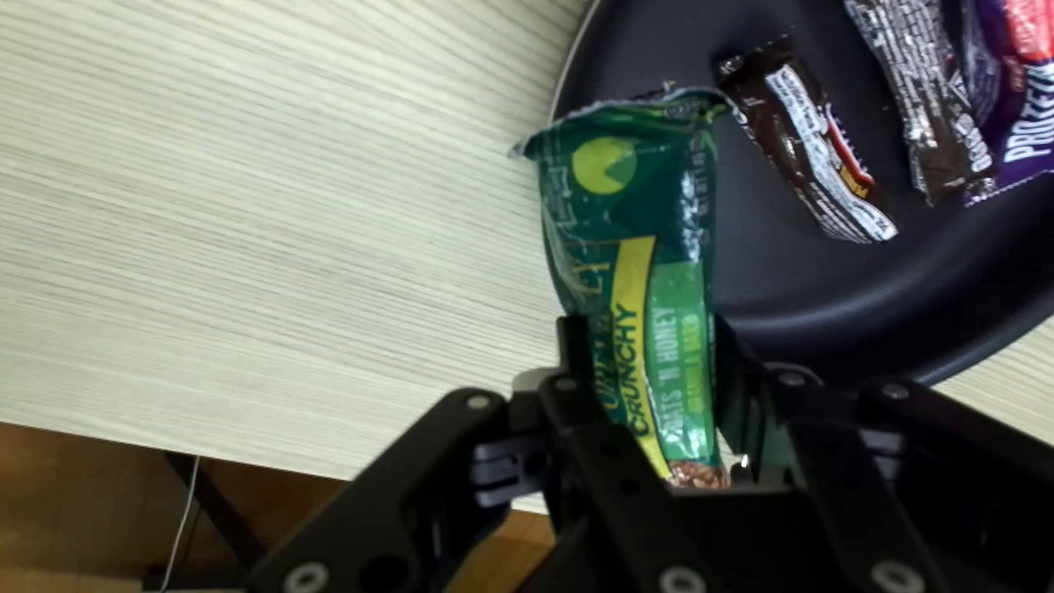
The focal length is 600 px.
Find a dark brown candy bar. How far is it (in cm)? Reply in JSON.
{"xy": [785, 114], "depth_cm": 25.2}
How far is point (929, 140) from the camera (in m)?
0.26
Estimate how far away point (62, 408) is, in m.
0.33
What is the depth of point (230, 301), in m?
0.30
